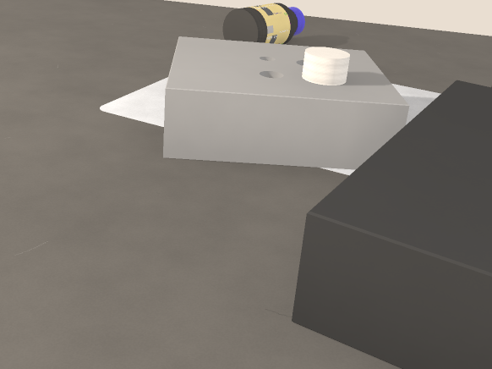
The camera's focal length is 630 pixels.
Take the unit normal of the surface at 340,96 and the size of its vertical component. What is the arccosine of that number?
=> approximately 2 deg
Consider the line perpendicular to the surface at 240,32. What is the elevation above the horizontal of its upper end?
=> approximately 0 deg
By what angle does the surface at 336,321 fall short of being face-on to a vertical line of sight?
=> approximately 90 deg
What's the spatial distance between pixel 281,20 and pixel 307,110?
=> approximately 275 mm
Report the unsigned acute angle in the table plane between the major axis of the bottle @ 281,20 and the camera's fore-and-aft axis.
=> approximately 36 deg
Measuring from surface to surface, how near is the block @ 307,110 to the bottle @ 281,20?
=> approximately 116 mm
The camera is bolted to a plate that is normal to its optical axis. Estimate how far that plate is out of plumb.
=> approximately 26 deg
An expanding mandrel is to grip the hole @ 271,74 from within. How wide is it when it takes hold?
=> approximately 16 mm
